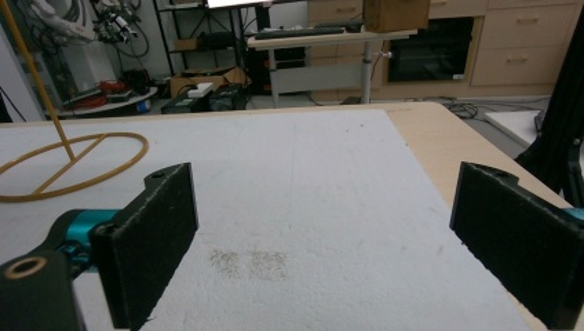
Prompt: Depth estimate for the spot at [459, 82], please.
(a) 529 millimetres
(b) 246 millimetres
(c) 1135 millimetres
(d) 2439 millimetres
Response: (d)

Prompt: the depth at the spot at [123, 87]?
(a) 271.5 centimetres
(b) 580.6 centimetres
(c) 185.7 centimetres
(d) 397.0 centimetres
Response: (a)

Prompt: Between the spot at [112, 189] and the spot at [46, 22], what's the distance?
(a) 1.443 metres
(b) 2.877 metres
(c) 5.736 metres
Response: (b)

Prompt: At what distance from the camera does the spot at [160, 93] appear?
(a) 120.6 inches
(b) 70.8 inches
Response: (a)

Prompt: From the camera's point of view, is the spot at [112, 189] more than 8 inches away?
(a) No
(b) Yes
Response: (b)

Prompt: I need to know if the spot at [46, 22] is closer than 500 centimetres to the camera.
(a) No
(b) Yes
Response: (b)

